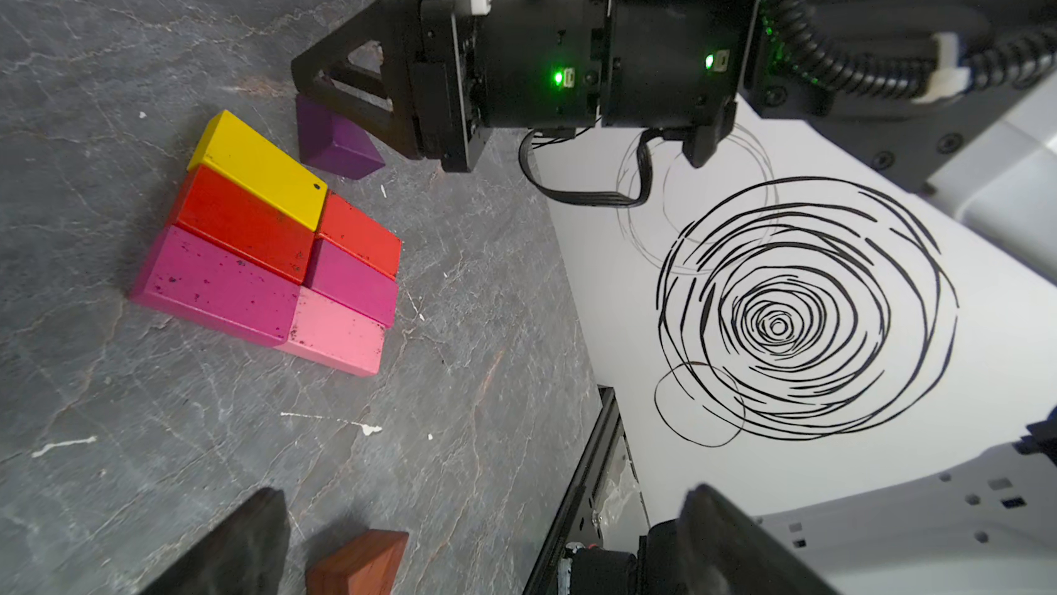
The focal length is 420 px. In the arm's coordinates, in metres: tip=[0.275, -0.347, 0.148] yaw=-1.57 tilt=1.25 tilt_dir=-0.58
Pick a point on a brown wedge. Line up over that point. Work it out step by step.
Brown wedge: at (354, 578)
Where the gripper would land: (170, 494)
Gap right in the picture ~ 0.071 m
Gap up in the picture ~ -0.033 m
Picture right, in the arm's axes = (cos(yaw), sin(yaw)) = (cos(-1.57), sin(-1.57)) = (0.001, -1.000)
Picture up, in the arm's axes = (-sin(yaw), cos(yaw)) = (1.000, 0.001)
Move = gap right * picture right + gap up * picture up = 0.071 * (0.001, -1.000) + (-0.033) * (1.000, 0.001) = (-0.033, -0.071) m
Goal = tip + move = (0.275, -0.347) + (-0.033, -0.071) = (0.242, -0.418) m
Distance to move = sqrt((-0.033)**2 + (-0.071)**2) = 0.078 m
Lined up before the move (within 0.02 m)? 0.078 >= 0.02, so no
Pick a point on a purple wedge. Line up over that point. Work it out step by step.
Purple wedge: at (333, 141)
Where the gripper would land: (170, 494)
Gap right in the picture ~ 0.021 m
Gap up in the picture ~ 0.161 m
Picture right, in the arm's axes = (cos(yaw), sin(yaw)) = (cos(-1.57), sin(-1.57)) = (0.001, -1.000)
Picture up, in the arm's axes = (-sin(yaw), cos(yaw)) = (1.000, 0.001)
Move = gap right * picture right + gap up * picture up = 0.021 * (0.001, -1.000) + 0.161 * (1.000, 0.001) = (0.161, -0.021) m
Goal = tip + move = (0.275, -0.347) + (0.161, -0.021) = (0.436, -0.368) m
Distance to move = sqrt(0.161**2 + (-0.021)**2) = 0.162 m
Lined up before the move (within 0.02 m)? 0.162 >= 0.02, so no
